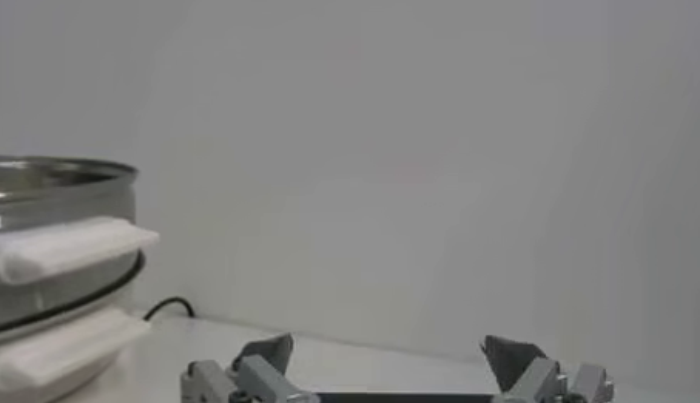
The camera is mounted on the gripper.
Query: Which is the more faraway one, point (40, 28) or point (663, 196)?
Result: Point (40, 28).
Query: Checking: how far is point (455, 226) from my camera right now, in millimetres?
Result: 539mm.
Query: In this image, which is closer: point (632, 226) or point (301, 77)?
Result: Point (632, 226).
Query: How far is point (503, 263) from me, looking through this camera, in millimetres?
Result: 529mm.
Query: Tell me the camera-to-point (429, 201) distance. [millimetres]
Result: 544mm.
